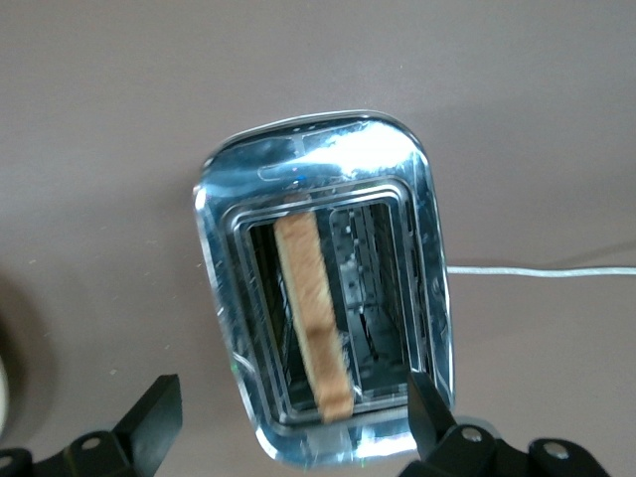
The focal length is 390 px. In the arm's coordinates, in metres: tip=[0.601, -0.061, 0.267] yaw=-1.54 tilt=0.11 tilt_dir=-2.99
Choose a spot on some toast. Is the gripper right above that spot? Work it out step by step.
Toast: pixel (313, 317)
Going straight down, the gripper lands at: (300, 308)
Error right in the image ≈ 0.008 m
Error up in the image ≈ -0.006 m
Image right, in the arm's axes = (cos(yaw), sin(yaw)) = (cos(-1.54), sin(-1.54)) = (0.031, -1.000)
Image up, in the arm's axes = (-sin(yaw), cos(yaw)) = (1.000, 0.031)
Move = error right × image right + error up × image up = 0.008 × (0.031, -1.000) + (-0.006) × (1.000, 0.031) = (-0.006, -0.008) m
Goal = tip + move = (0.601, -0.061) + (-0.006, -0.008) = (0.595, -0.069) m
Length of the move = √((-0.006)² + (-0.008)²) = 0.010 m
Lined up (within 0.02 m)? 0.010 < 0.02, so yes
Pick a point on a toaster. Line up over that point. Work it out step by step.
Toaster: pixel (426, 229)
Going straight down, the gripper lands at: (300, 308)
Error right in the image ≈ 0.080 m
Error up in the image ≈ 0.047 m
Image right, in the arm's axes = (cos(yaw), sin(yaw)) = (cos(-1.54), sin(-1.54)) = (0.031, -1.000)
Image up, in the arm's axes = (-sin(yaw), cos(yaw)) = (1.000, 0.031)
Move = error right × image right + error up × image up = 0.080 × (0.031, -1.000) + 0.047 × (1.000, 0.031) = (0.049, -0.079) m
Goal = tip + move = (0.601, -0.061) + (0.049, -0.079) = (0.650, -0.140) m
Length of the move = √(0.049² + (-0.079)²) = 0.093 m
Lined up already (within 0.02 m)? 0.093 ≥ 0.02, so no
